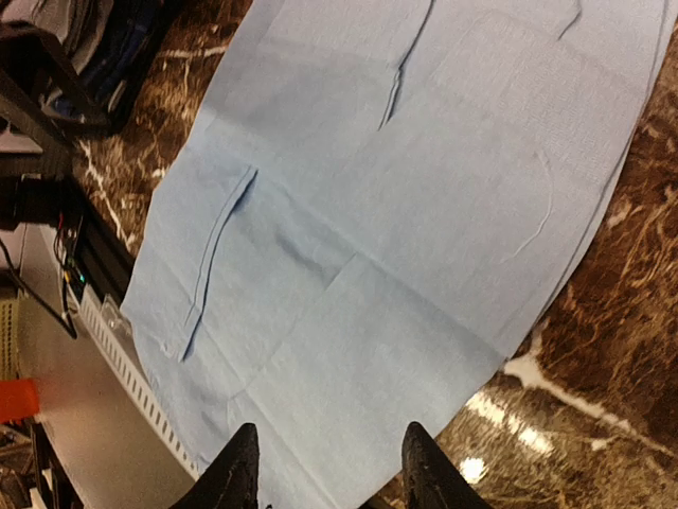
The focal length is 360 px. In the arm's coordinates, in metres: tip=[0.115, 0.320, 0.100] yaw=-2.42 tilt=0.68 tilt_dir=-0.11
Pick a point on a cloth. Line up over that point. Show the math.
Cloth: at (385, 191)
Going straight down, the gripper lands at: (416, 366)
Error right in the picture ~ -0.018 m
Error up in the picture ~ 0.089 m
Picture right, in the arm's axes = (cos(yaw), sin(yaw)) = (cos(-2.42), sin(-2.42)) = (-0.751, -0.661)
Picture up, in the arm's axes = (-sin(yaw), cos(yaw)) = (0.661, -0.751)
Move = error right * picture right + error up * picture up = -0.018 * (-0.751, -0.661) + 0.089 * (0.661, -0.751) = (0.072, -0.055) m
Goal = tip + move = (0.115, 0.320) + (0.072, -0.055) = (0.187, 0.265) m
Length of the move = sqrt(0.072**2 + (-0.055)**2) = 0.091 m
Already lined up (within 0.02 m)? 0.091 >= 0.02, so no
